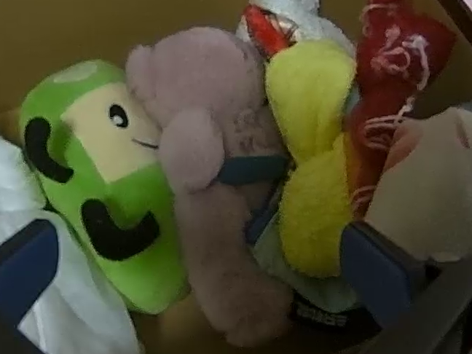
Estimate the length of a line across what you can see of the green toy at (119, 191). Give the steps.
Physical span ≈ 12.6 cm
Edge pixels: (49, 76), (183, 294)
Apparent span = √((183 − 49)² + (294 − 76)²) = 256 px
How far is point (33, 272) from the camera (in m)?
0.121
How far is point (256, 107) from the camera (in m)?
0.253
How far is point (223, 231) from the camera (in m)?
0.223
